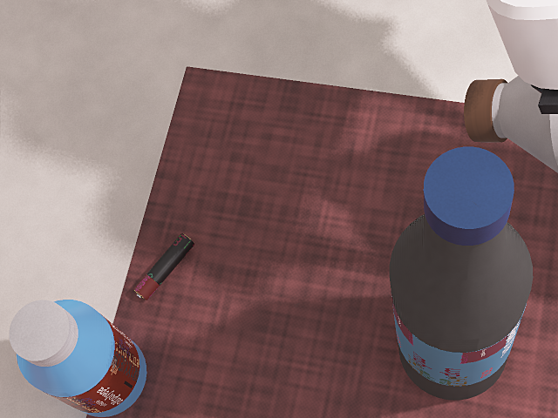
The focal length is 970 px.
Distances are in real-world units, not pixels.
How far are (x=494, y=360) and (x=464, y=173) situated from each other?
0.525 feet

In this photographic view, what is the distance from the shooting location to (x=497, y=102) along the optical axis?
1.481 feet

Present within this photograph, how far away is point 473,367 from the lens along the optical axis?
1.486 ft

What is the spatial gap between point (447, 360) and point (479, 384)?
67 mm

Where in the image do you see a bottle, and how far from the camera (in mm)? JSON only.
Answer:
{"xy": [78, 356], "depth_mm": 478}

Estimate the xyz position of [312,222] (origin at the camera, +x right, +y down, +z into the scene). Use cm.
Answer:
(2.0, 0.8, 57.9)

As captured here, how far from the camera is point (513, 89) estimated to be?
44.4 centimetres

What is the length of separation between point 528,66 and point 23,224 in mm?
365

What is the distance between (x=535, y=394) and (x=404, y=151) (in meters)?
0.161

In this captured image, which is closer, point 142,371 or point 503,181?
point 503,181

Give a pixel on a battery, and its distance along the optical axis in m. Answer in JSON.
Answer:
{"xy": [164, 266], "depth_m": 0.571}

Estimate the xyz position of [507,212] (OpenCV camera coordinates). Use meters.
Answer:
(0.077, 0.001, 0.328)

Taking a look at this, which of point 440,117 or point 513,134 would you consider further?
point 440,117

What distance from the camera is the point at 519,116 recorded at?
43.7cm

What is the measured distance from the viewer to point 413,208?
573 mm

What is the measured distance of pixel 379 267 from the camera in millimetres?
563

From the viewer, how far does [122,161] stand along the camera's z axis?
61.3 centimetres

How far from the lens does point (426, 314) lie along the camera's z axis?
39.8cm

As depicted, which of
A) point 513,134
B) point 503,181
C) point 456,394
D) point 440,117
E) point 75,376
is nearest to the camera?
point 503,181
